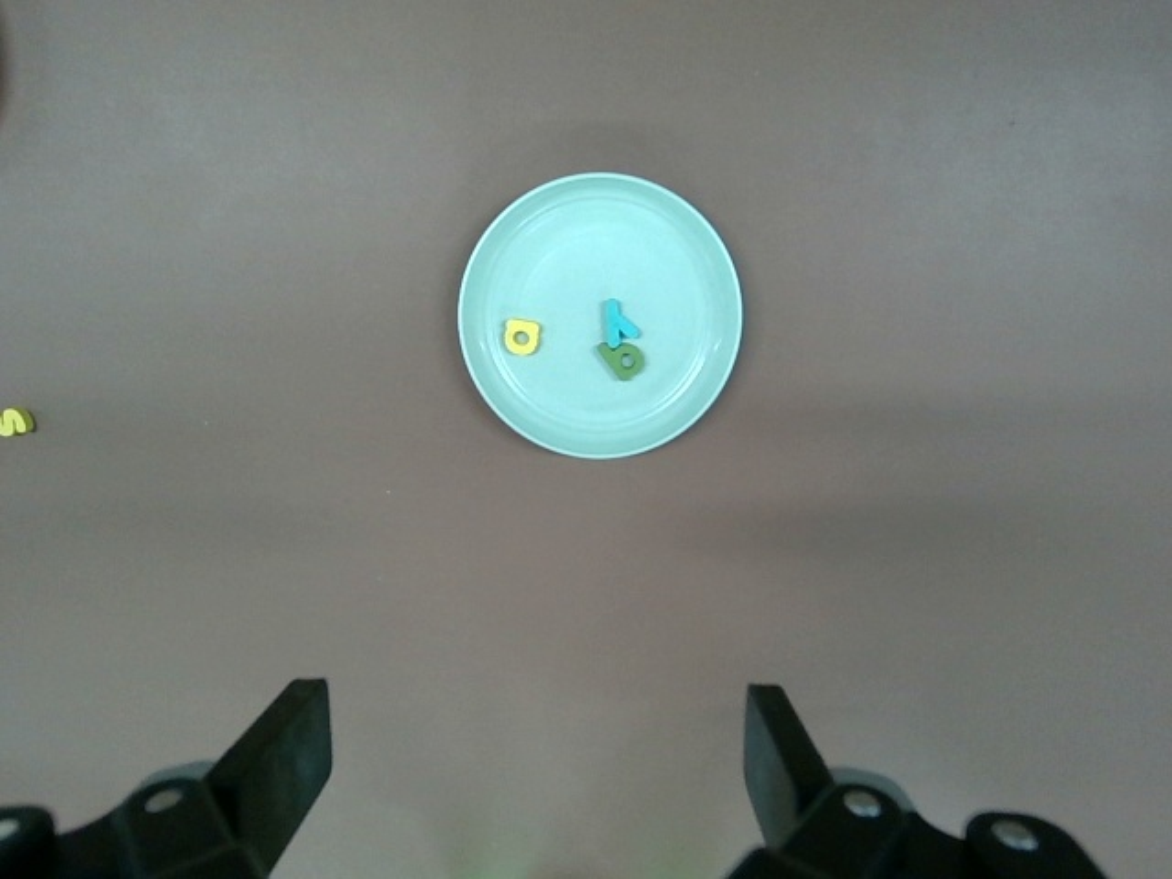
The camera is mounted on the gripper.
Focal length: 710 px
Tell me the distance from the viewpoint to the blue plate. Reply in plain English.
The range from the camera to the blue plate is 50.1 centimetres.
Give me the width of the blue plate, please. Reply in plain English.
The blue plate is approximately 19.7 centimetres in width.
